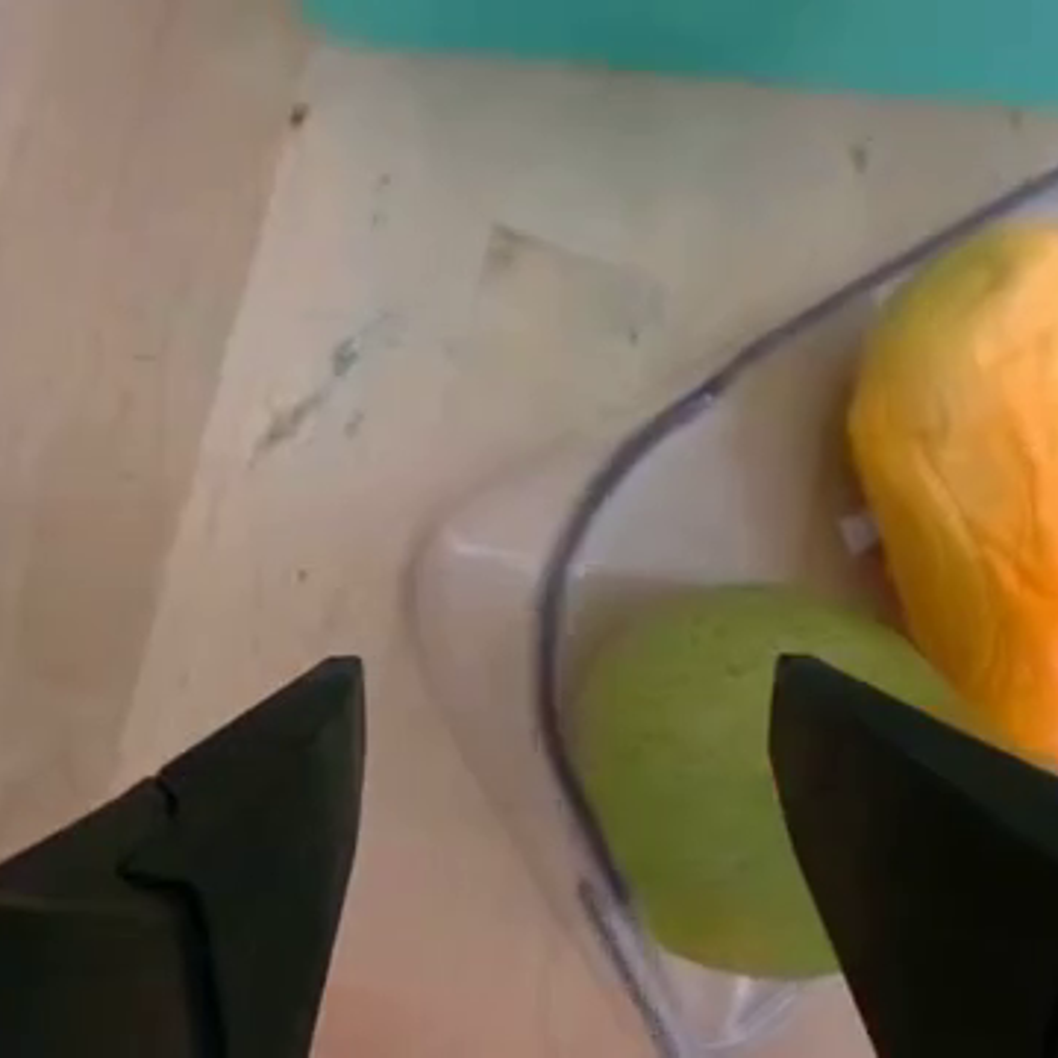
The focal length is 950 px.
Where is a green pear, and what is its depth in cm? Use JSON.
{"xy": [721, 780], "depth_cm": 15.8}
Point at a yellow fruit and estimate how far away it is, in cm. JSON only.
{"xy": [1021, 483], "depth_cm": 18.5}
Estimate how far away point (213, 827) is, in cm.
6.5
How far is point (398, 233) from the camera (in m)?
0.196
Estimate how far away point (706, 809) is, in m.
0.159
